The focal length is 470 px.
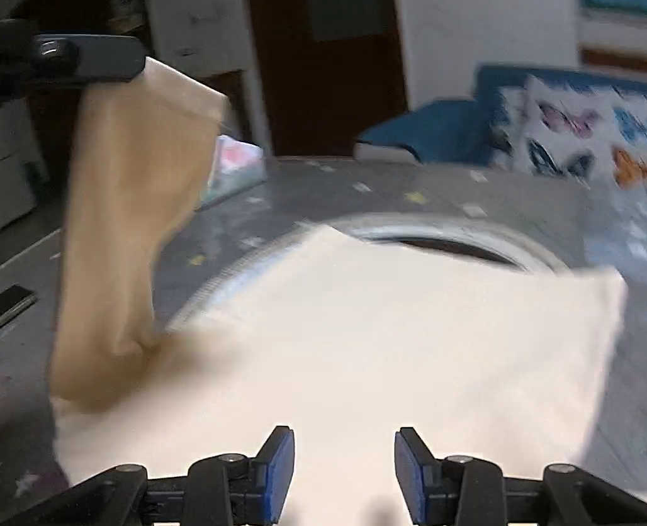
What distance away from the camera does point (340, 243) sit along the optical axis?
0.441m

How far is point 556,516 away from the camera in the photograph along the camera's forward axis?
0.216ft

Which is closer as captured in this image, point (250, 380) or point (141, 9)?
point (250, 380)

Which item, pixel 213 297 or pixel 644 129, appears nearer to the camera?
pixel 213 297

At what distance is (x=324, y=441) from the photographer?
0.236 m

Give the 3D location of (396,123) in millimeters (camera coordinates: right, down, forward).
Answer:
(241, -478, 1536)

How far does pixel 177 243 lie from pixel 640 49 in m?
2.289

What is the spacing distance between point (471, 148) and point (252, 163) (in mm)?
1201

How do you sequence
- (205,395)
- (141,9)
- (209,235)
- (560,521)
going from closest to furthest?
1. (560,521)
2. (205,395)
3. (209,235)
4. (141,9)

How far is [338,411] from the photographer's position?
0.256 meters

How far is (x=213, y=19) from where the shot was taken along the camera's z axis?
2.440m

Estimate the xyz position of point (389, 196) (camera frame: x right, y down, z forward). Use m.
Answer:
(0.077, -0.080, 0.552)

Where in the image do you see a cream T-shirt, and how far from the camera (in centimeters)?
[379, 341], 30.7 centimeters

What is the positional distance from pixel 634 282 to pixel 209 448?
13.47 inches

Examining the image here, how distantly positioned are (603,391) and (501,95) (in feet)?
5.652

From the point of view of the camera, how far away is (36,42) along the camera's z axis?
127 mm

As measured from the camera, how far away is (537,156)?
4.503 ft

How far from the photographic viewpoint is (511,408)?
0.761 ft

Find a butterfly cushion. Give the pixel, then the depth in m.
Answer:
(601, 137), 1.281 m
